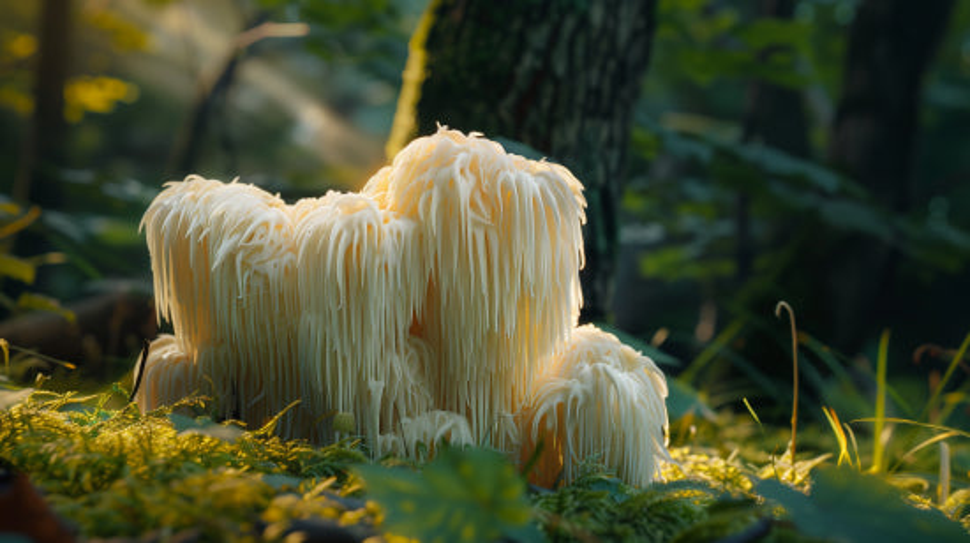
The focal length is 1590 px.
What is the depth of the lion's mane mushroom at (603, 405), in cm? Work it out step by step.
Endpoints: (576, 327), (576, 477)
True size ≈ 7.3 cm
Size in the image = 477 - 327 = 150 px
Distance from the camera = focal length * true size / size in the image = 1590 * 7.3 / 150 = 77.4 cm
